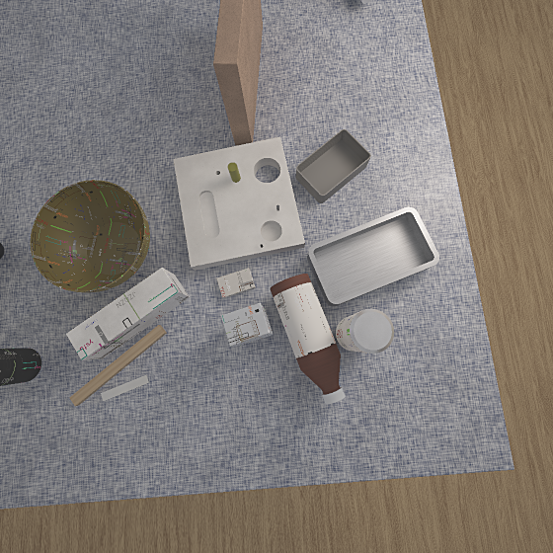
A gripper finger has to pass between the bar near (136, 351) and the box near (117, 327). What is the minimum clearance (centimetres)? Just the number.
1
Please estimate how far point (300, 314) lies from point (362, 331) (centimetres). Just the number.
10
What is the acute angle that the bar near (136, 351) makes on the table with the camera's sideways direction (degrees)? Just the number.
40
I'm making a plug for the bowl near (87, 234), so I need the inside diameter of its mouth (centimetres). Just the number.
17
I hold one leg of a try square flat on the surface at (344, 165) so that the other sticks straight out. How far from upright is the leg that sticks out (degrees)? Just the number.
0
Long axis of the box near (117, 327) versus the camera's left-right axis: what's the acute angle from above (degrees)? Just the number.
36
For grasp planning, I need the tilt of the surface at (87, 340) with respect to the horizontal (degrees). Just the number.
0
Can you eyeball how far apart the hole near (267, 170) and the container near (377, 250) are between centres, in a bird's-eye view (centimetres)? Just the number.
22
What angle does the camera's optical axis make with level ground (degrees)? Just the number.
79
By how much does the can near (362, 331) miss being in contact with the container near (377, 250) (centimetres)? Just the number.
2
